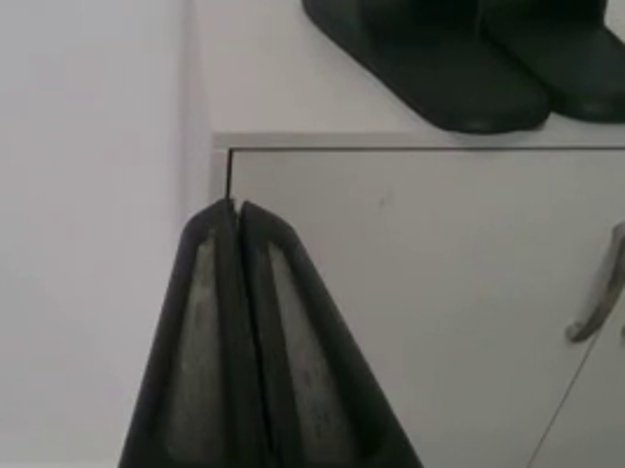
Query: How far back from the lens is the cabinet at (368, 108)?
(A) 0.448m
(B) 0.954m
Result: (A)
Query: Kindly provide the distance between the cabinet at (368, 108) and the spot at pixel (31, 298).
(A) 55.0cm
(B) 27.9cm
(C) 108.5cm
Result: (A)
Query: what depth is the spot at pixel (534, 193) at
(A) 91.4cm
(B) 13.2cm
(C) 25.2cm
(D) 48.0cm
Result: (D)
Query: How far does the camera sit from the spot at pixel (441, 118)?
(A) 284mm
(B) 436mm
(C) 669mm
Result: (B)
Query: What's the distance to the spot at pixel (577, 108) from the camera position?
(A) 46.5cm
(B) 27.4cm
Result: (A)
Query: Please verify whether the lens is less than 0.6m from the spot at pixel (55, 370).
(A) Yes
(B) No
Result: (B)
